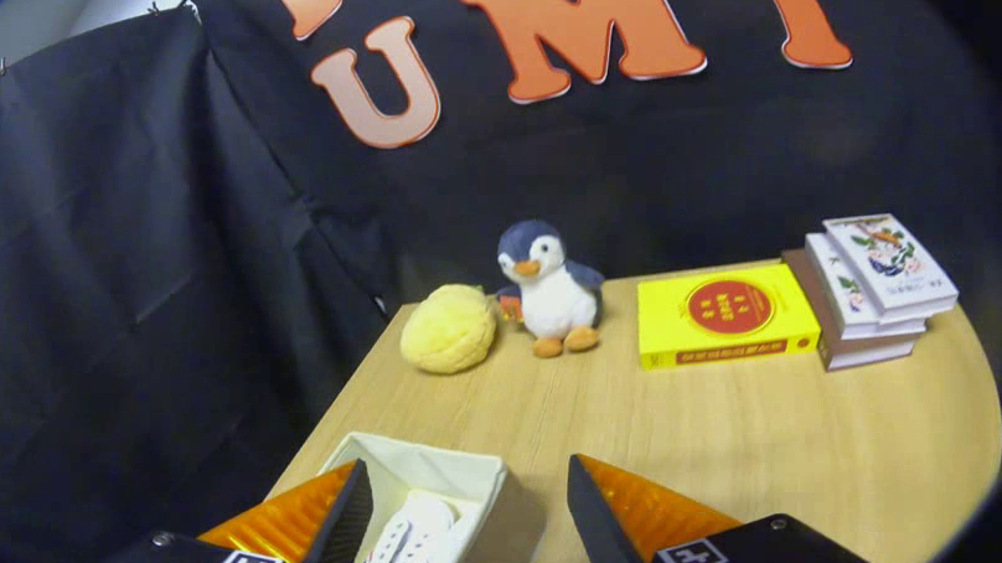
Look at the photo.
Give me the width of the yellow plush ball, please. Answer in mm. Use a full sentence.

The real-world width of the yellow plush ball is close to 148 mm.

Camera-to-toy penguin range? Answer in mm. Use a full sentence.

The estimated depth of the toy penguin from the camera is 585 mm.

